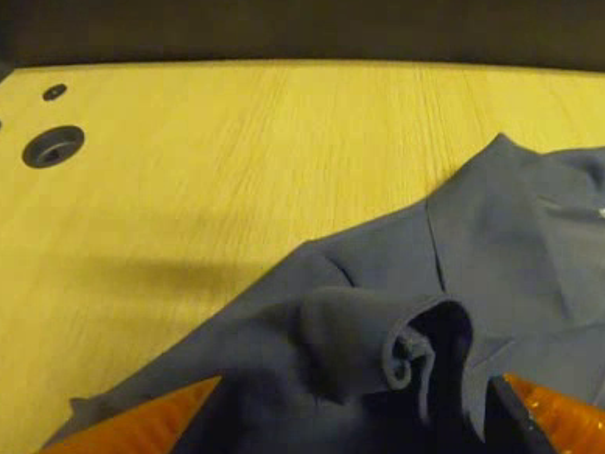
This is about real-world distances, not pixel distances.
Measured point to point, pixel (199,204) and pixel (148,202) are 0.034 metres apart.
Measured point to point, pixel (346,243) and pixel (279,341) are 0.078 metres apart.
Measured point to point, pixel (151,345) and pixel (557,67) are 0.391 metres apart.
